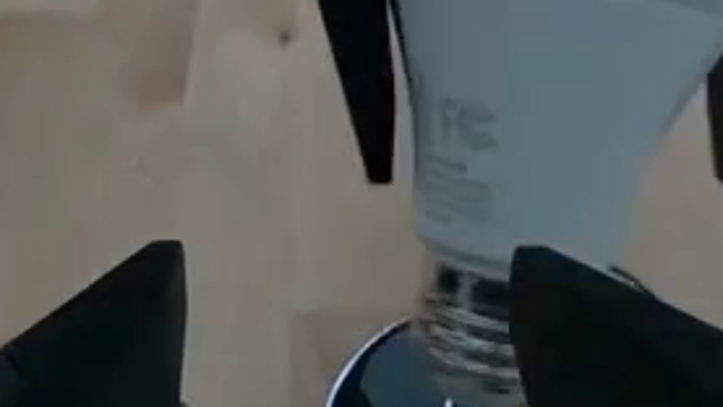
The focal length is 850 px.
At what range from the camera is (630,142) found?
0.129 m

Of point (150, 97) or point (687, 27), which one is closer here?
point (687, 27)

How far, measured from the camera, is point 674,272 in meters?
0.288

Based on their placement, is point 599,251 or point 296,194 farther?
point 296,194

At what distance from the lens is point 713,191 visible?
31.5 centimetres

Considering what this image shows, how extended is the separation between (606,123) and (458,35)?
2.5 cm

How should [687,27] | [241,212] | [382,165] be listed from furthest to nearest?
[241,212], [382,165], [687,27]

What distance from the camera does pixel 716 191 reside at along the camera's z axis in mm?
315

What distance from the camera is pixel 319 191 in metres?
0.296

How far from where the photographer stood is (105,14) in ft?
1.160

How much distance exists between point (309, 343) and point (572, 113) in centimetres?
15.0

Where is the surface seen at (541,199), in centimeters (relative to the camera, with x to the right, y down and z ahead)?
(2.6, -0.1, 12.9)

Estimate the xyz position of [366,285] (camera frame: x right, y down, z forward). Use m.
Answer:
(0.001, 0.025, 0.272)

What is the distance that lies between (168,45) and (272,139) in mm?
70

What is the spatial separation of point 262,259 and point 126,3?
0.153 meters

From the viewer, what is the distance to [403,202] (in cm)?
29.6

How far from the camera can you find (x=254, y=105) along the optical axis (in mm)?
322

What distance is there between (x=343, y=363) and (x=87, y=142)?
12.7 centimetres

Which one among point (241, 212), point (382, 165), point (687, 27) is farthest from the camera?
point (241, 212)

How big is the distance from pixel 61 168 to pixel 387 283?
0.399 ft

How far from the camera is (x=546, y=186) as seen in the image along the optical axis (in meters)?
0.128

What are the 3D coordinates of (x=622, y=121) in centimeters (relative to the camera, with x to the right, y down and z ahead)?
(3.7, -1.2, 12.6)

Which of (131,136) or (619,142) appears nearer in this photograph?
(619,142)
